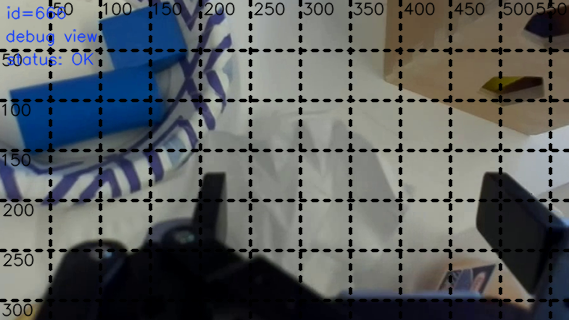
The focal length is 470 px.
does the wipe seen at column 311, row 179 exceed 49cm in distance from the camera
no
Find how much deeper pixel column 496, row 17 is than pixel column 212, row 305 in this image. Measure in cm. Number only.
14.7
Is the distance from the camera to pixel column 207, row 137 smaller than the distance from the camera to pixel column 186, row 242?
no
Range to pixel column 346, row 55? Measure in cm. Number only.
31.1
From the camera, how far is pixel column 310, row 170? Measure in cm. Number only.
19.8
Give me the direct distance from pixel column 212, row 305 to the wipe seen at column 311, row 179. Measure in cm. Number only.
10.5
